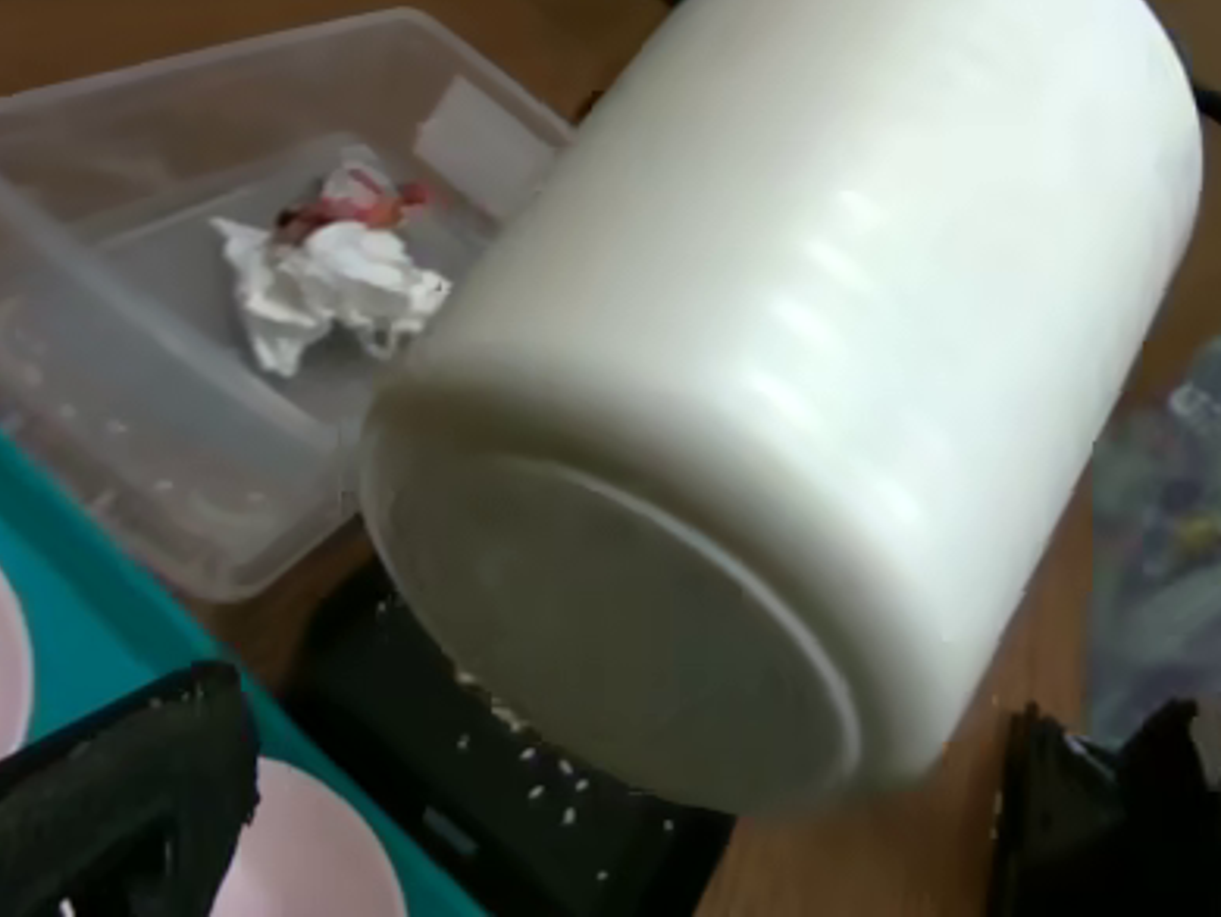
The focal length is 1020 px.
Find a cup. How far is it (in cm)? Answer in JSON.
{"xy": [806, 323], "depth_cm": 8.4}
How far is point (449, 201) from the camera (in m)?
0.65
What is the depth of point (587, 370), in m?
0.08
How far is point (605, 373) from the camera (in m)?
0.08
